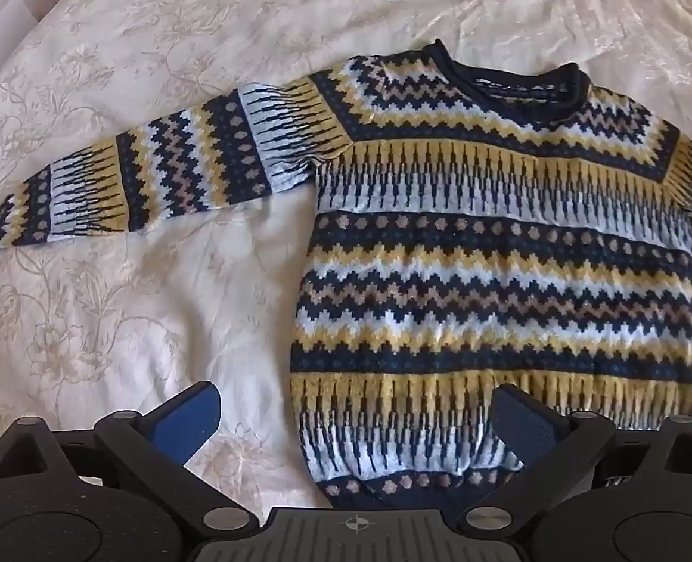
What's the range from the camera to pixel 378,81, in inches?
Approximately 17.0 in.
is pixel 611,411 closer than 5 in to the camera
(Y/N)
N.
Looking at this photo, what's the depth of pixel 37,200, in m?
Approximately 0.381 m.
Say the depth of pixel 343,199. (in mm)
Approximately 383 mm.
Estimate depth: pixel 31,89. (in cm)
Approximately 45.2 cm.
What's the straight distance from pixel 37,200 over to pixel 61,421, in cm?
Approximately 22.8 cm.
